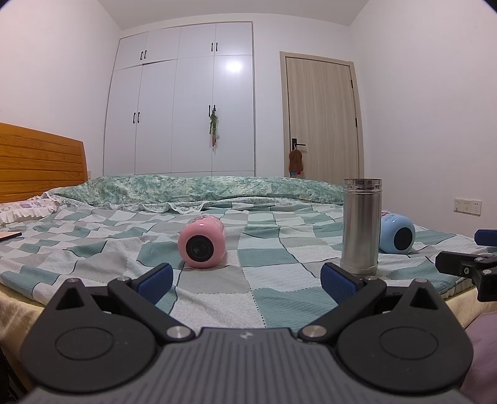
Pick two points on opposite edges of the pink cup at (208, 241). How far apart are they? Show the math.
Real span: about 7.8 cm
Edge pixels: (177, 241), (225, 241)
Span in pixels = 225 - 177 = 48 px
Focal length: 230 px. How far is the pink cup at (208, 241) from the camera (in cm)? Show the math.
Distance from the camera = focal length * real span / span in pixels = 230 * 7.8 / 48 = 37.4 cm
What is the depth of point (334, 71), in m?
2.211
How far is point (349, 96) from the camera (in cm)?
224.8
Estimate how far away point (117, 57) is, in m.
2.091
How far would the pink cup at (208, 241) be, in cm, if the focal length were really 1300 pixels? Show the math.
Distance from the camera = focal length * real span / span in pixels = 1300 * 7.8 / 48 = 211.2 cm
